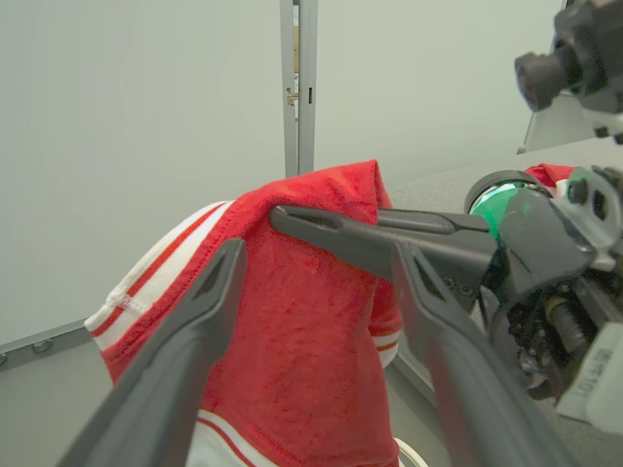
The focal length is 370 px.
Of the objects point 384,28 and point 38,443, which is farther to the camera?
point 384,28

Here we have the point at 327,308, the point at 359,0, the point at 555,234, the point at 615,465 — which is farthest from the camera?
the point at 359,0

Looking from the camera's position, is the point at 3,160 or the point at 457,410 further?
the point at 3,160

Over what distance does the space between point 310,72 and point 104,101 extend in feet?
1.37

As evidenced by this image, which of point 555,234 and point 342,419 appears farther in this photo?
point 342,419

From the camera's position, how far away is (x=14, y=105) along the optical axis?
0.56m

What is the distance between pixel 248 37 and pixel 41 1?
13.27 inches

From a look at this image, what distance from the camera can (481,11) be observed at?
99.1 centimetres

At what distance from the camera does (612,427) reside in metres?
0.09

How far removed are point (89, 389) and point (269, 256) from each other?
0.76 m

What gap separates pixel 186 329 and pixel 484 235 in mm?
105

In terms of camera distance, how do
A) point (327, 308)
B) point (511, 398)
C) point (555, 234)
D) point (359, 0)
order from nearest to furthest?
point (511, 398)
point (555, 234)
point (327, 308)
point (359, 0)

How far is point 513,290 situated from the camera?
11.2 cm

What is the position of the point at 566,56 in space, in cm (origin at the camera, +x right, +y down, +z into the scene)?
(7.5, -5.2, 10.6)

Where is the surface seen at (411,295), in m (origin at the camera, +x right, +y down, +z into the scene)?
(0.025, 0.016, 0.093)

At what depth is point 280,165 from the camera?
86.9 centimetres

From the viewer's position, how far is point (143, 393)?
0.211 feet

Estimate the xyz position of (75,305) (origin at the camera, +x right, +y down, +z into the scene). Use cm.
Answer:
(-48.4, 14.9, 74.7)

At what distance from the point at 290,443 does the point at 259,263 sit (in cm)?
8.8

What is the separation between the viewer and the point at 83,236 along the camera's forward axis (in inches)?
27.56

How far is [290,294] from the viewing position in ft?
0.51

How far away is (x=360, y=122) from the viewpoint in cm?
93.3

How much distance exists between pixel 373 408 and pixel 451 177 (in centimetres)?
64.2
